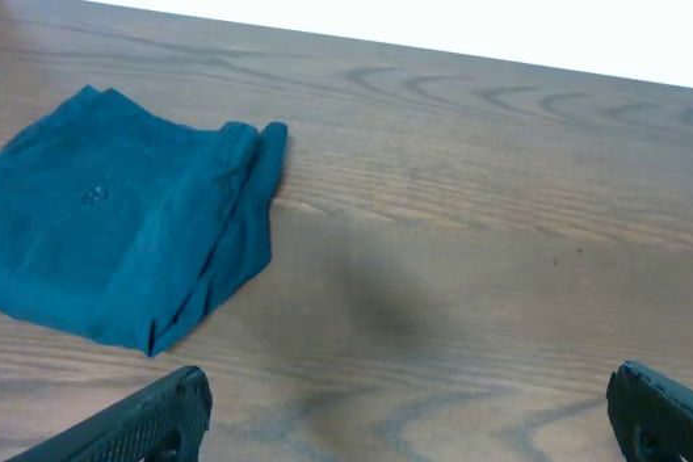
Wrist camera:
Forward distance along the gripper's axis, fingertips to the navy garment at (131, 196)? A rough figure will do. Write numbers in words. Three hundred seventeen millimetres
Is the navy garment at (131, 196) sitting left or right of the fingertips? Left
